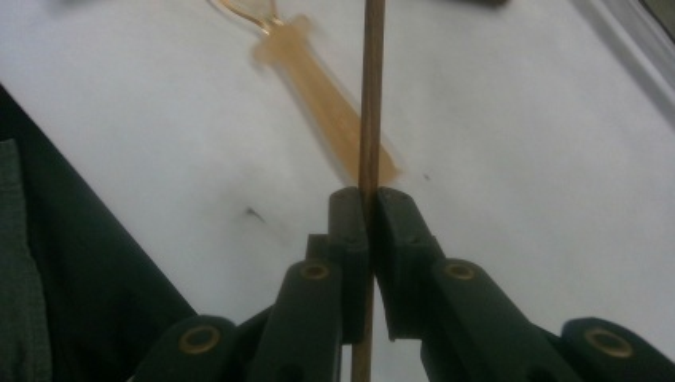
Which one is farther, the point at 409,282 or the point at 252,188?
the point at 252,188

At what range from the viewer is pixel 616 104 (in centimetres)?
15.8

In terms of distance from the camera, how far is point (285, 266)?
0.491ft

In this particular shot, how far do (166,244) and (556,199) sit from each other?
0.569 feet

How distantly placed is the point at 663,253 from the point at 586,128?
68mm

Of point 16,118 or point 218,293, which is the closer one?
point 218,293

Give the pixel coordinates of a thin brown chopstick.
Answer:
(370, 96)

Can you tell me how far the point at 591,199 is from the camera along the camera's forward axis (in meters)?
0.157

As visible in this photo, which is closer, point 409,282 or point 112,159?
point 409,282

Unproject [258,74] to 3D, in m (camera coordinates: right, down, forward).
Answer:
(-0.034, -0.051, 0.149)

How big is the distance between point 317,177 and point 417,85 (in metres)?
0.060

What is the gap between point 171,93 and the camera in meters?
0.147

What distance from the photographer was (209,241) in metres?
0.148

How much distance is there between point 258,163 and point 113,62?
0.074m

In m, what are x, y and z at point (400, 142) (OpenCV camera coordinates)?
(0.028, -0.021, 0.153)

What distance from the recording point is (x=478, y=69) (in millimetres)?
155

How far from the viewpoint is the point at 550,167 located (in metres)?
0.156

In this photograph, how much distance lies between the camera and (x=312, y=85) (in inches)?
5.56
